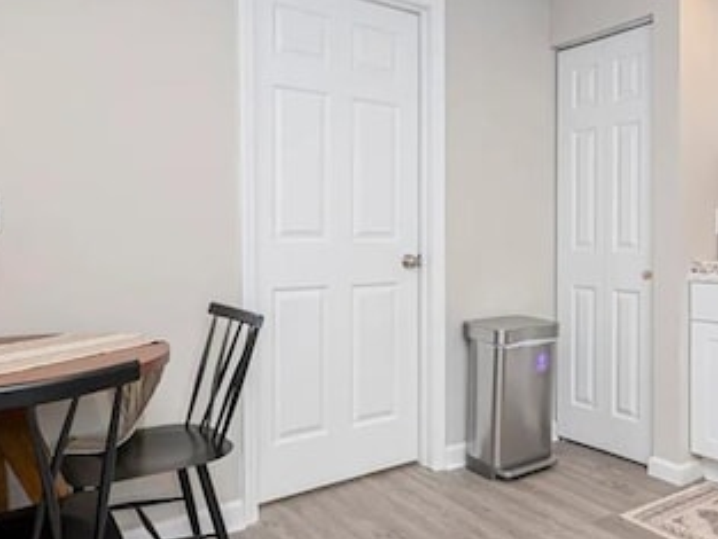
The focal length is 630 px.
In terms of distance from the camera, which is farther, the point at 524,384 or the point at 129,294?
the point at 524,384

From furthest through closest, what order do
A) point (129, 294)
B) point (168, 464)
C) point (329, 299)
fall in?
point (329, 299) → point (129, 294) → point (168, 464)

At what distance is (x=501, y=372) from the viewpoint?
9.43 feet

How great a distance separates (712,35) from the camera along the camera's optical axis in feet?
8.88

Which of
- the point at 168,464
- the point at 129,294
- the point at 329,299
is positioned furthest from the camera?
the point at 329,299

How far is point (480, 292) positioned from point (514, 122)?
0.92m

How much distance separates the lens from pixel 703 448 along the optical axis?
2.65m

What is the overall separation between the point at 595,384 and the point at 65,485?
93.4 inches

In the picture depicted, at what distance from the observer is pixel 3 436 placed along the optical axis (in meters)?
1.86

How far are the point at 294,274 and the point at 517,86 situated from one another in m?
1.55

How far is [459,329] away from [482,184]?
2.43 feet

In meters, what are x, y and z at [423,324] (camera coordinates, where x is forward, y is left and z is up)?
(3.08, -0.33, -0.26)

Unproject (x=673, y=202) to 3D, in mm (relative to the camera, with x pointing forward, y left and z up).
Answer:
(2668, -1436, 305)

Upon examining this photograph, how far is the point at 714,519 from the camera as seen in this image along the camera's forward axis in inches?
91.8

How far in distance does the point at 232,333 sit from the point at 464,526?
1.17 m

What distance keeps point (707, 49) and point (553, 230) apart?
1.20 metres

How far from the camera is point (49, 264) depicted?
88.3 inches

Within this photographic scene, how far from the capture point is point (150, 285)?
2403 millimetres

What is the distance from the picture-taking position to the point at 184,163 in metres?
2.44

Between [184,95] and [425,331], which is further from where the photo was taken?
[425,331]

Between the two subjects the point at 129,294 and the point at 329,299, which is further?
the point at 329,299

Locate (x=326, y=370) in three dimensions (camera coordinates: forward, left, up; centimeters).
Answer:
(287, 12, -44)

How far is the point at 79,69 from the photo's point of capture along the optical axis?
2266mm
